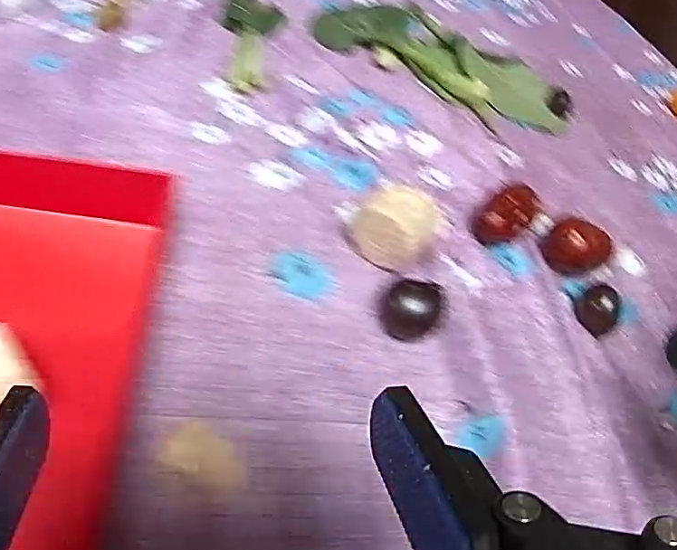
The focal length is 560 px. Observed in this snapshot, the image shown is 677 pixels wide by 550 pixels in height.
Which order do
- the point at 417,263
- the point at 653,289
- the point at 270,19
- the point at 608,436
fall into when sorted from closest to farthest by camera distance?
the point at 608,436 < the point at 417,263 < the point at 653,289 < the point at 270,19

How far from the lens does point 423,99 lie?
1.220ft

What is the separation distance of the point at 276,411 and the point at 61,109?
8.99 inches

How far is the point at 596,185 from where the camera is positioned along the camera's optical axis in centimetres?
35.7

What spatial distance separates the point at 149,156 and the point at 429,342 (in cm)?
17.4

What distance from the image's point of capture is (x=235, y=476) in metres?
0.164

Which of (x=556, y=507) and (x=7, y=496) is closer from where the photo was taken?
(x=7, y=496)

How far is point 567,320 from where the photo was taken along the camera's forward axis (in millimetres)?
267

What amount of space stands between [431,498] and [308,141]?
260 millimetres

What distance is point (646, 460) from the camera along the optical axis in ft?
0.728

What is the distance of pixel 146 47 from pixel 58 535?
33.0 cm

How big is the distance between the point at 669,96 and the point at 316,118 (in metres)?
0.429

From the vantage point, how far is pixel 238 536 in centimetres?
17.1

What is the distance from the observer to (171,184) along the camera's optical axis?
225 millimetres

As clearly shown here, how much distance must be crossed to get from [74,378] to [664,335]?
29.9 centimetres

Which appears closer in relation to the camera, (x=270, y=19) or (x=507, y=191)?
(x=507, y=191)

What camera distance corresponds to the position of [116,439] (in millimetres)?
151

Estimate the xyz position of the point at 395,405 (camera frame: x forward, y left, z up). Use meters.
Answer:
(0.107, -0.012, -0.025)

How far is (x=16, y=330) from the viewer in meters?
0.194

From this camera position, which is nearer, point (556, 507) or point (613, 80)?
point (556, 507)

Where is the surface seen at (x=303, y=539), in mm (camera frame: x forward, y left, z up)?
(175, 8, -90)

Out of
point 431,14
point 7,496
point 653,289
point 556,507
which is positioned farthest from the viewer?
point 431,14

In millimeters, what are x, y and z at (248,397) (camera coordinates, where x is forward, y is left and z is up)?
(206, 33, -47)
